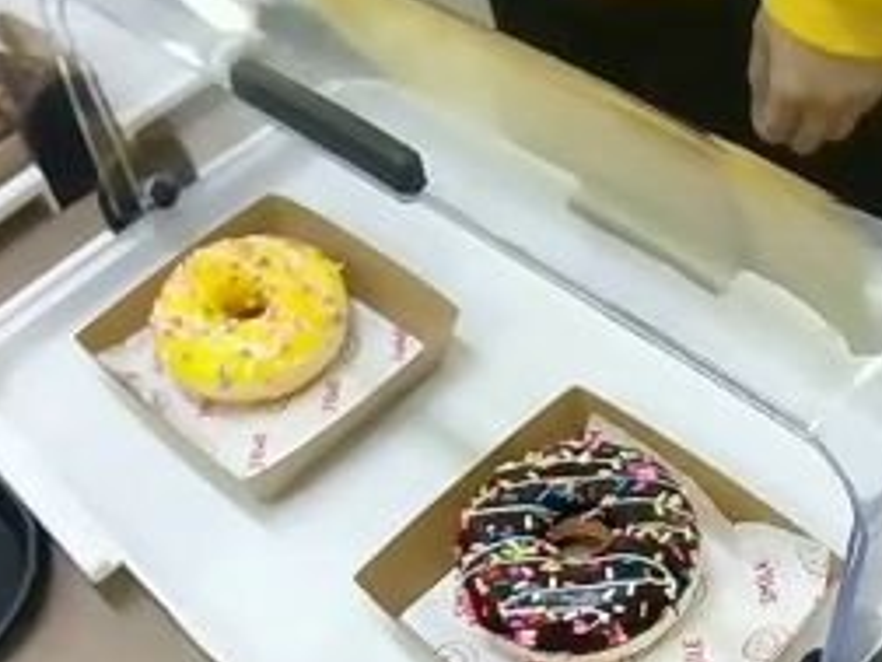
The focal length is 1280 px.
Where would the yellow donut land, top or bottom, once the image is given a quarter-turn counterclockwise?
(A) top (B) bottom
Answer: B
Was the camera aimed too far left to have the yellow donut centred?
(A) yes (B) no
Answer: B
